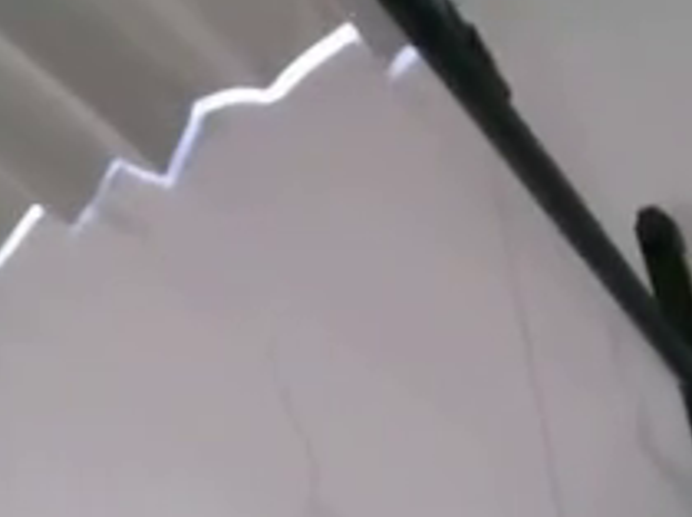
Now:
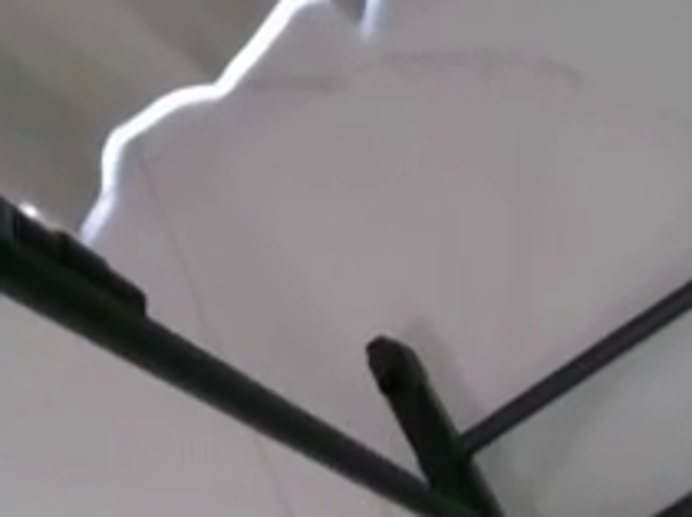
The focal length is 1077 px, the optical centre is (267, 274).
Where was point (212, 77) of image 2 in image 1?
out of view
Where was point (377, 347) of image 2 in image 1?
[647, 214]
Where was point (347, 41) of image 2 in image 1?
out of view
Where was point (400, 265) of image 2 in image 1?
[684, 148]
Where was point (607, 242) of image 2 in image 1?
out of view
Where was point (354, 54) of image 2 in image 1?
out of view
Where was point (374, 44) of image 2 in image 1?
out of view
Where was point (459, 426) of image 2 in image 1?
out of view
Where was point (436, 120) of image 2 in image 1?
out of view
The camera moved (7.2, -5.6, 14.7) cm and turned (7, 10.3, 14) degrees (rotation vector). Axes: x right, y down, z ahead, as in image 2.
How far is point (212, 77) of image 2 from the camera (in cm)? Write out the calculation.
In image 1: out of view, so can't triangulate
Estimated depth ≈ 124.1 cm
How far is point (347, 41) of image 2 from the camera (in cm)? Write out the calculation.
In image 1: out of view, so can't triangulate
Estimated depth ≈ 117.5 cm
